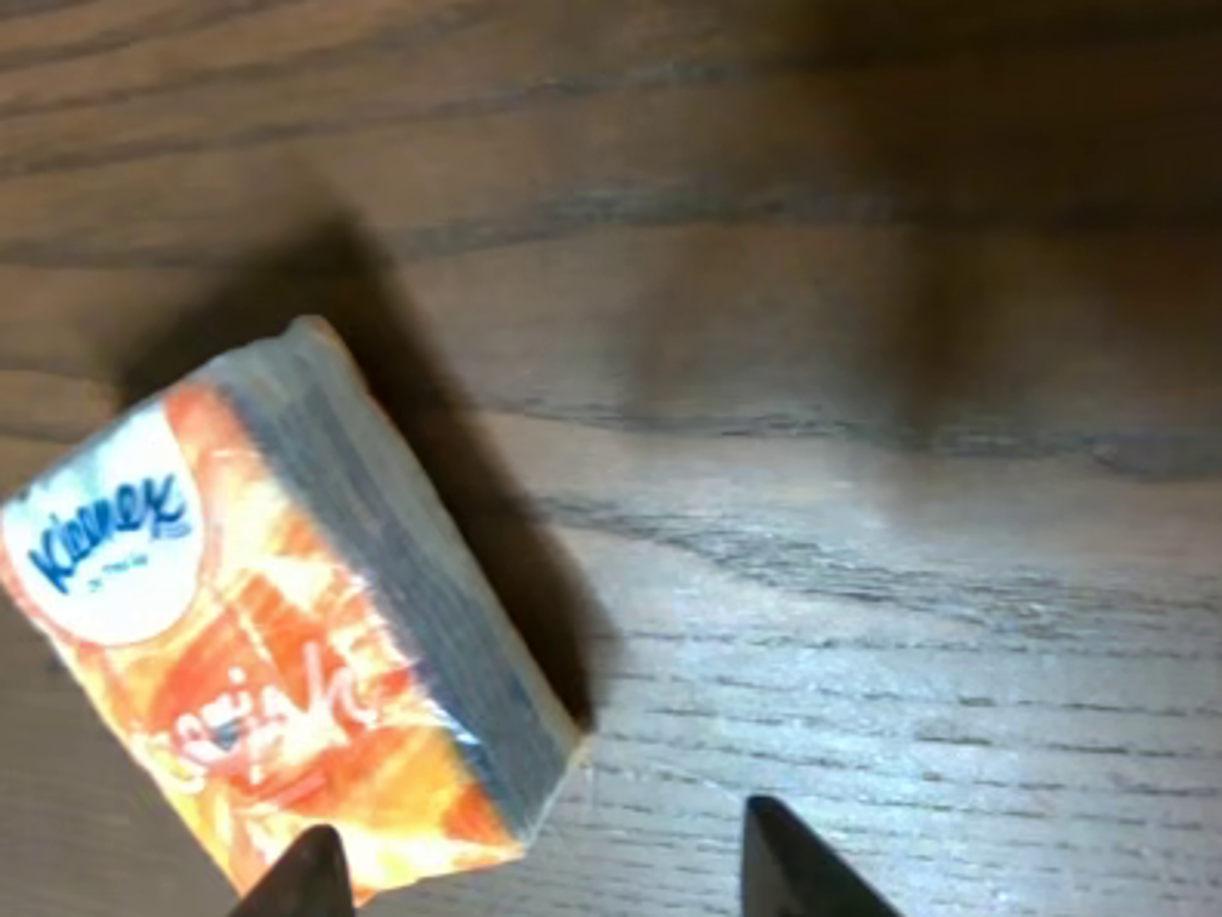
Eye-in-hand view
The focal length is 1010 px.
Where along the depth axis is the orange Kleenex tissue pack @ 232,563, counting from the camera? (Unit: cm) 12.1 centimeters.
Find the true width of the orange Kleenex tissue pack @ 232,563. (Unit: cm) 5.4 centimeters.
